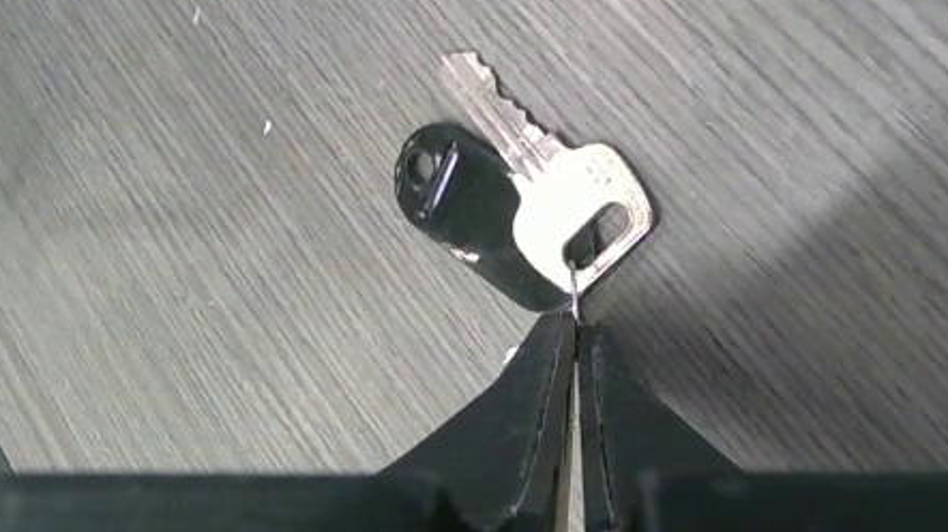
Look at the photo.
Find the distance between the tiny metal key at (569, 183) and the camera. approximately 14.9 cm
